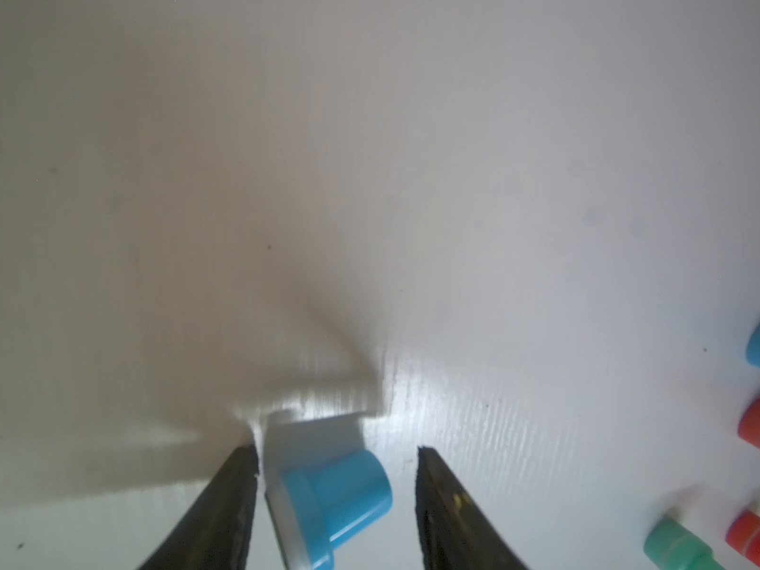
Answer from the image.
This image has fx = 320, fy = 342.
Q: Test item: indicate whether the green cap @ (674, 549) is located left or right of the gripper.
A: The answer is right.
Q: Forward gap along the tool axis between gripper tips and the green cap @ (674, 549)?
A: About 3 cm.
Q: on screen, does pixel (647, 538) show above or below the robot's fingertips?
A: Pixel (647, 538) appears below the robot's fingertips in the image.
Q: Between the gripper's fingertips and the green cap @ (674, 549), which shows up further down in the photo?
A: In the photo, the green cap @ (674, 549) appears further down.
